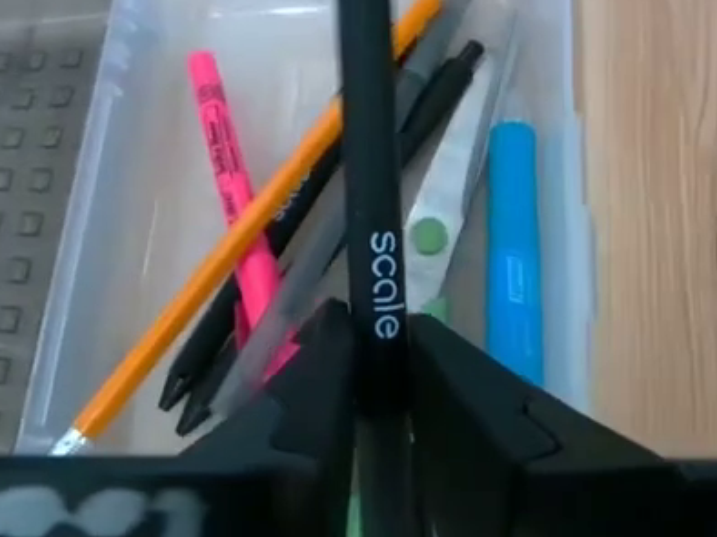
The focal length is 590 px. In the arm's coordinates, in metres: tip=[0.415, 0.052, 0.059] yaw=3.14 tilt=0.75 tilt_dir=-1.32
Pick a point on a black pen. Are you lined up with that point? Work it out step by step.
Black pen: pixel (366, 146)
Spot straight below the gripper: (387, 345)
Offset right in the picture ≈ 0.001 m
Offset up in the picture ≈ 0.027 m
Picture right, in the arm's axes = (cos(yaw), sin(yaw)) = (cos(3.14), sin(3.14)) = (-1.000, 0.002)
Picture up, in the arm's axes = (-sin(yaw), cos(yaw)) = (-0.002, -1.000)
Move = offset right × picture right + offset up × picture up = 0.001 × (-1.000, 0.002) + 0.027 × (-0.002, -1.000) = (-0.001, -0.027) m
Target = tip + move = (0.415, 0.052) + (-0.001, -0.027) = (0.414, 0.025) m
Distance to move = √((-0.001)² + (-0.027)²) = 0.027 m
Lined up (within 0.02 m)? 0.027 ≥ 0.02, so no
